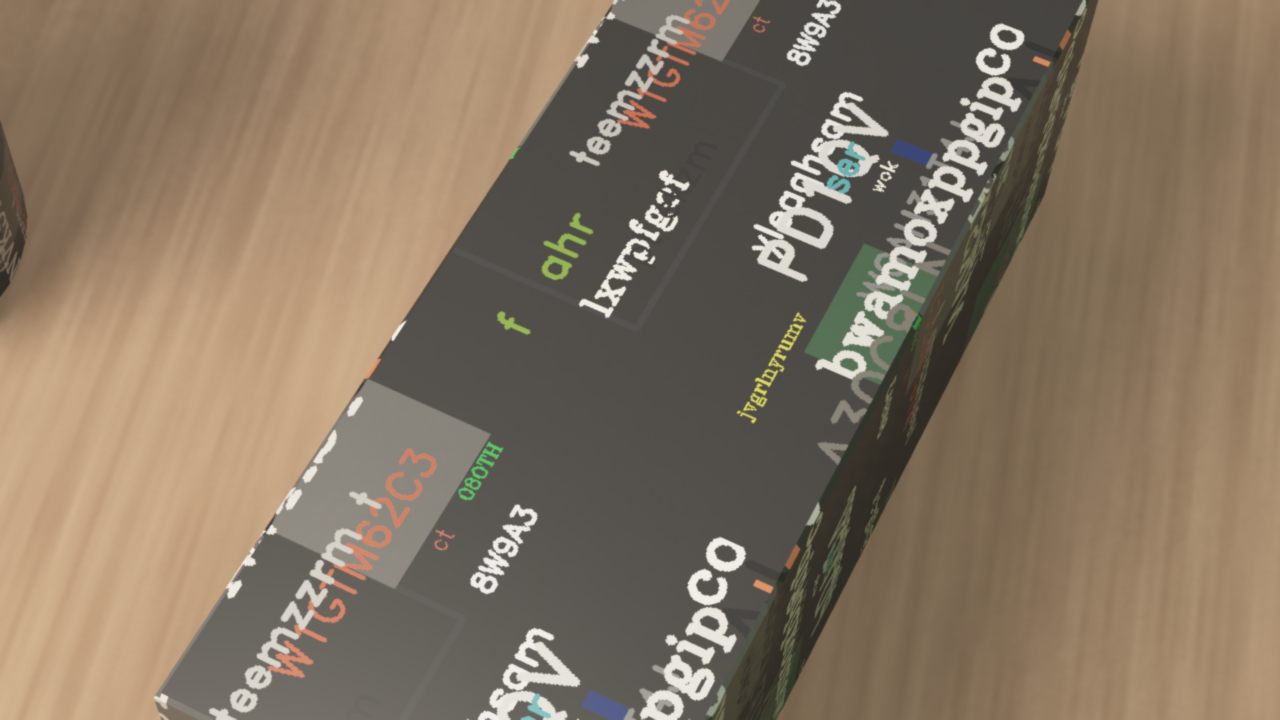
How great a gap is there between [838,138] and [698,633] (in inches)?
3.76

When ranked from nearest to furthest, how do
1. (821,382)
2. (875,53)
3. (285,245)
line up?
(821,382)
(875,53)
(285,245)

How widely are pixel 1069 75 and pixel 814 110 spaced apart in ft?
0.200

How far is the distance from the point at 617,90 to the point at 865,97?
0.042 metres

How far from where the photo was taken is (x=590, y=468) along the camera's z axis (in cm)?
38.3

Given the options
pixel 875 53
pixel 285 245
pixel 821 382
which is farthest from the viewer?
pixel 285 245

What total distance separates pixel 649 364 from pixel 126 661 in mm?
118

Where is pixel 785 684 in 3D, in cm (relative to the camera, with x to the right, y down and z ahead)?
(2.5, 5.6, 42.9)

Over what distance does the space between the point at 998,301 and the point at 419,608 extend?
6.47 inches

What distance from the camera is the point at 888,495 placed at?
45.9 cm

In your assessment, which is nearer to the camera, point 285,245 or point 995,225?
point 995,225

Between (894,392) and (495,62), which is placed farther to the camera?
(495,62)

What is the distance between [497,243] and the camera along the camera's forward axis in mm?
405

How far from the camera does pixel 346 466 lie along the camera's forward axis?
38.2cm

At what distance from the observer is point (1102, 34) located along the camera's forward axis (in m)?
0.524

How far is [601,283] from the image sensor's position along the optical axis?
0.401 meters

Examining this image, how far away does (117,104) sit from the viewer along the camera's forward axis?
0.508m

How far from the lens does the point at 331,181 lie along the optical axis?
0.499 m

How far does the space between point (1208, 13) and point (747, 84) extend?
149 millimetres

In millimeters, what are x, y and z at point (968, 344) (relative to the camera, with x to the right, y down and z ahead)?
(64, -3, 482)

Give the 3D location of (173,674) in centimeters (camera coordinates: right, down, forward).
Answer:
(-6.8, 4.6, 36.3)

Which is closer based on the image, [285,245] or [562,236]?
[562,236]

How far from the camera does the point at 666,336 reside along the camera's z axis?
39.6 cm
